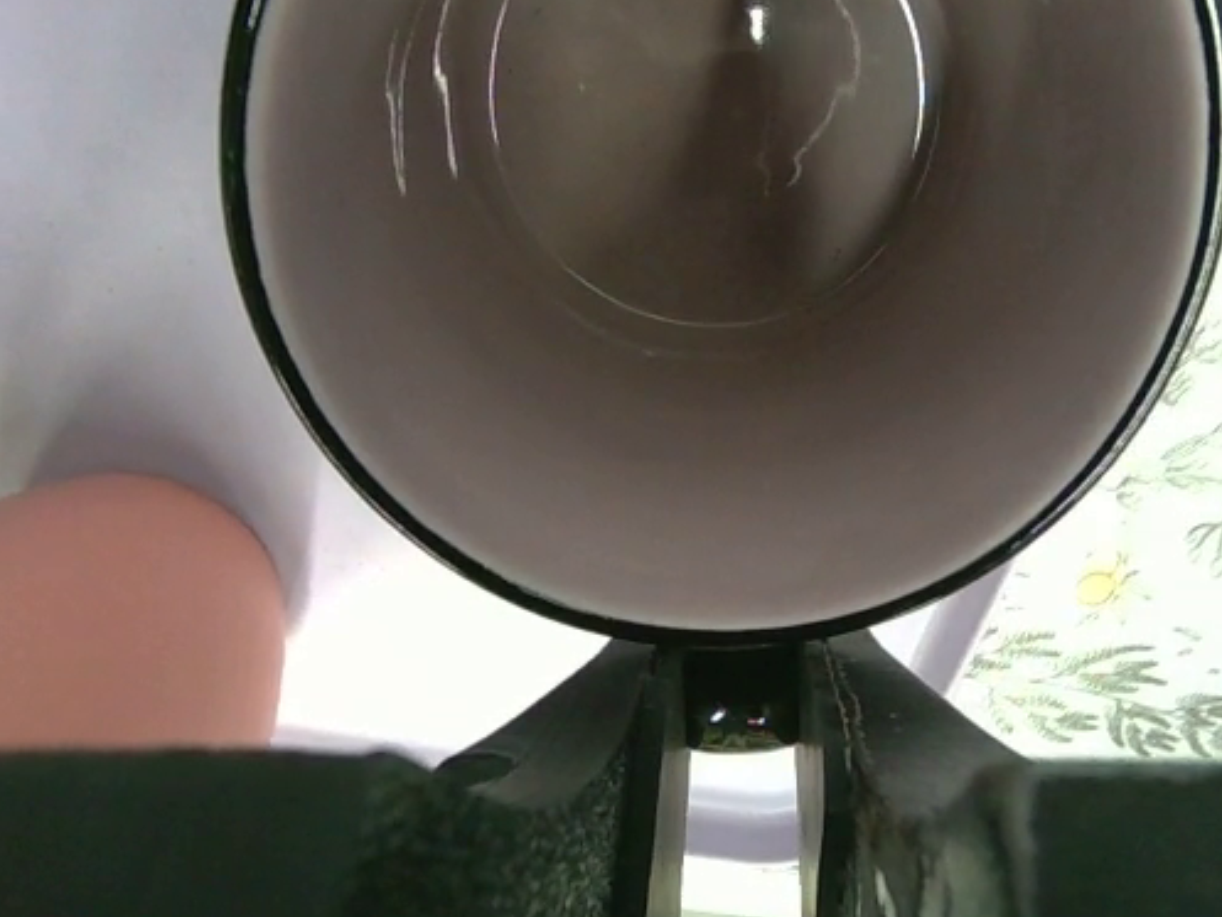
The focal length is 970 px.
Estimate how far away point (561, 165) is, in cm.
15.5
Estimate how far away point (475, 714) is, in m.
0.239
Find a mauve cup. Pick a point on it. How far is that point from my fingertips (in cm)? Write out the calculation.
Where the fingertips would meet: at (746, 593), depth ≈ 14.9 cm
Mauve cup: at (729, 242), depth ≈ 16.1 cm
Ahead = object depth - fingertip depth = 16.1 - 14.9 = 1.2 cm
Right of the fingertips ≈ -0.3 cm
Down from the fingertips ≈ -5.7 cm
Distance = √(ahead² + right² + down²) = √(1.2² + (-0.3)² + (-5.7)²) = 5.8 cm
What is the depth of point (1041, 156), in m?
0.114
